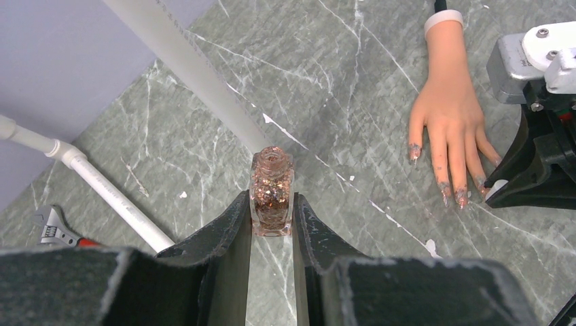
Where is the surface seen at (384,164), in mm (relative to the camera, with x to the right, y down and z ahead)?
(131, 0, 395)

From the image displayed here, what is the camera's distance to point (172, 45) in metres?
0.180

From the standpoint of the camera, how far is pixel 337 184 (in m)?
0.403

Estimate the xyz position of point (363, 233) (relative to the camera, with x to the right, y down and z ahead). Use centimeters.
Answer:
(9.8, 8.7, 37.4)

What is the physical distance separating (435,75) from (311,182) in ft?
0.709

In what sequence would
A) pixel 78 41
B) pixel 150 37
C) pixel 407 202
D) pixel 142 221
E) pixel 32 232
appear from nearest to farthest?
pixel 150 37
pixel 407 202
pixel 142 221
pixel 78 41
pixel 32 232

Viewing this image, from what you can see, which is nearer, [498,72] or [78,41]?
[498,72]

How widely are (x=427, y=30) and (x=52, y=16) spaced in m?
0.550

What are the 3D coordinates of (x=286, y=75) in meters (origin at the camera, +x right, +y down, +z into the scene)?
(0.000, -0.147, 0.483)

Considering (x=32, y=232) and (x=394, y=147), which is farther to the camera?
(x=32, y=232)

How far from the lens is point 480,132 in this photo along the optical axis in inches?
14.21

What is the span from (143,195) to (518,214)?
52.4 centimetres

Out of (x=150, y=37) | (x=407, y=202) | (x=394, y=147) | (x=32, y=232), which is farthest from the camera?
(x=32, y=232)

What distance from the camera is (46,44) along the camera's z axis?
17.63 inches

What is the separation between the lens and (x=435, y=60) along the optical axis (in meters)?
0.389

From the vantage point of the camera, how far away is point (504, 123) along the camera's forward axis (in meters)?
0.374

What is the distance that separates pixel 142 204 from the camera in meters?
0.474

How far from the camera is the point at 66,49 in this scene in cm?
46.8

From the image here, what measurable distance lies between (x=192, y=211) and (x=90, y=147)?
26.7 cm

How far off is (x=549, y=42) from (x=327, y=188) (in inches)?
10.77

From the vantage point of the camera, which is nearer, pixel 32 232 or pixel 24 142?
pixel 24 142

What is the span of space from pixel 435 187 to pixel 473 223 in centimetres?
5.8

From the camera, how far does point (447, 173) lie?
35.9 centimetres
